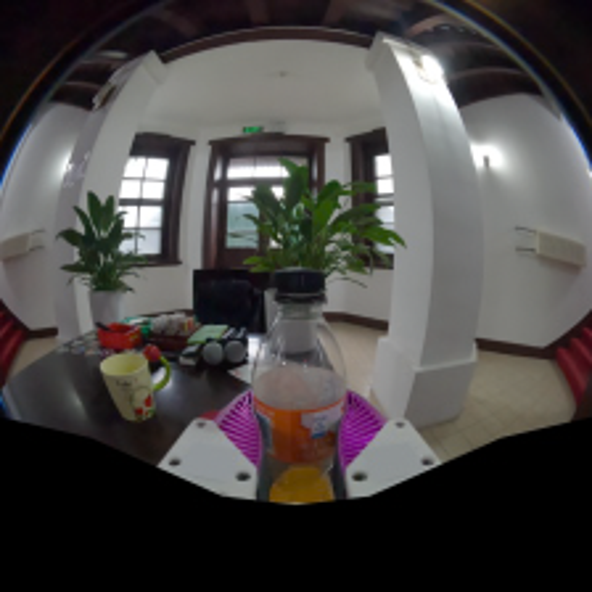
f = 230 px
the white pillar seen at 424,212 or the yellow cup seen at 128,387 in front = the yellow cup
